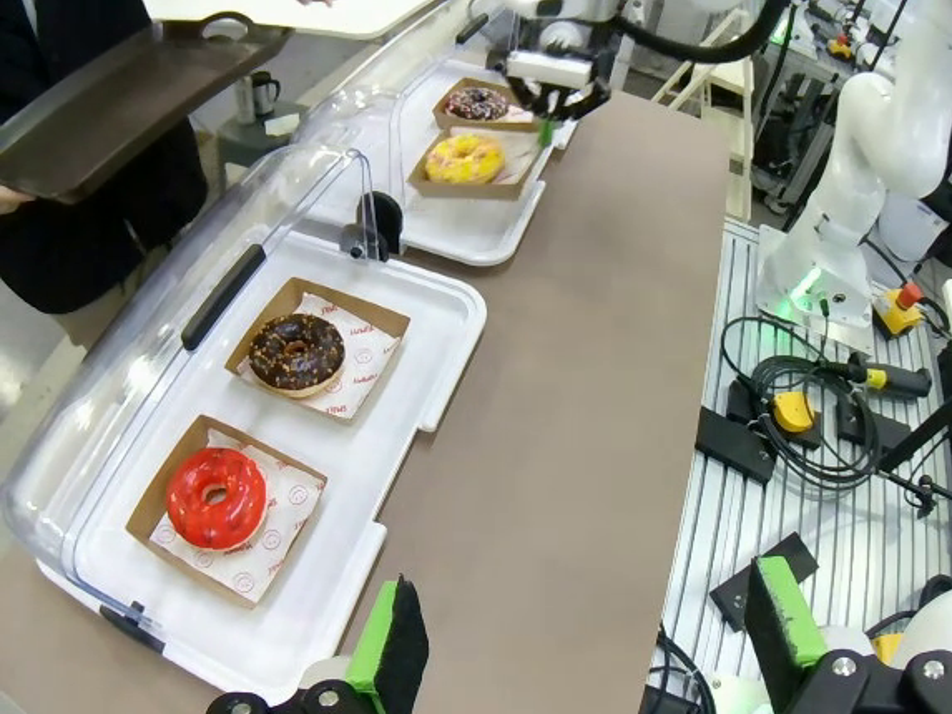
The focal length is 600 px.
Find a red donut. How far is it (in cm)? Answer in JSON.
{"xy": [216, 493], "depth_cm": 46.2}
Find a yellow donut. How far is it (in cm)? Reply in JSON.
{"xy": [462, 158], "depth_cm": 69.0}
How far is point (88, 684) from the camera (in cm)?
37.3
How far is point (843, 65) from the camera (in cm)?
171.2
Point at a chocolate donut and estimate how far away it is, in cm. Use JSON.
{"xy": [296, 352], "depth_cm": 54.8}
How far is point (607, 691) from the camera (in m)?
0.463
